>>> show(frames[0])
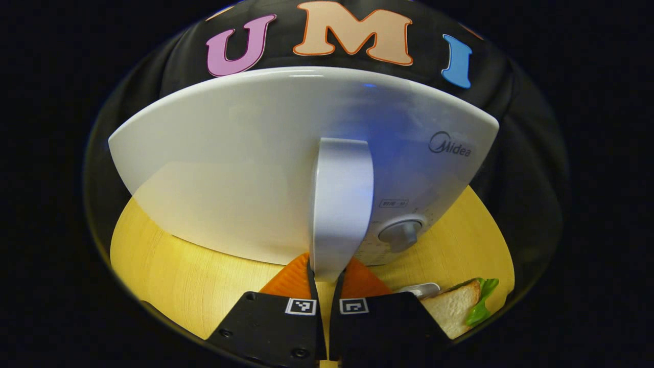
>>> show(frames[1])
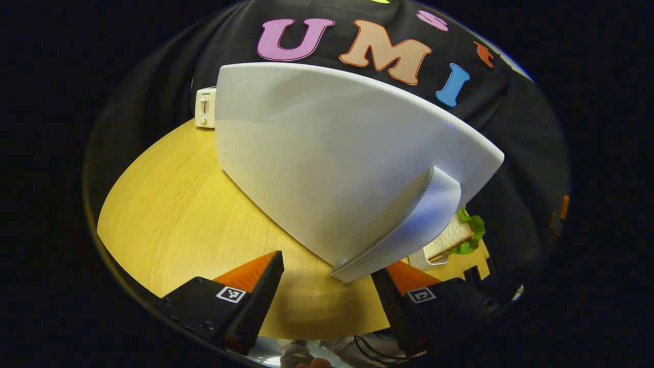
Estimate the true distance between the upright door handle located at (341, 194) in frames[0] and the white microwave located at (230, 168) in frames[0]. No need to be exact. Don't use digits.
sixty-three millimetres
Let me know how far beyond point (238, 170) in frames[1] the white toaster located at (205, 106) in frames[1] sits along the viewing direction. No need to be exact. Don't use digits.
one hundred seventeen millimetres
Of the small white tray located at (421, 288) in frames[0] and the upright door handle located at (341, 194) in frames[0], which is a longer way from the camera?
the small white tray
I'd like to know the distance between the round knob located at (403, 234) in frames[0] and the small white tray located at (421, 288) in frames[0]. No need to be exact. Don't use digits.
one hundred forty-six millimetres
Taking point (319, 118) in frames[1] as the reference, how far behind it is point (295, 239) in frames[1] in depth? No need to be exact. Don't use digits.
one hundred thirty-seven millimetres
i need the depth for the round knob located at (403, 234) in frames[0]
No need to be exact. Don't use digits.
one hundred six millimetres
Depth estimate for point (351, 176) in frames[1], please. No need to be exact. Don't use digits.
one hundred four millimetres
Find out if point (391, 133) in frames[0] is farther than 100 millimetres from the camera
no
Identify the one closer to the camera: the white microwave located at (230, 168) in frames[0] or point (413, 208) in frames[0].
the white microwave located at (230, 168) in frames[0]
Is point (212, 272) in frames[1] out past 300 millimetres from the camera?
no
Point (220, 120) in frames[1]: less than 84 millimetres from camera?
no
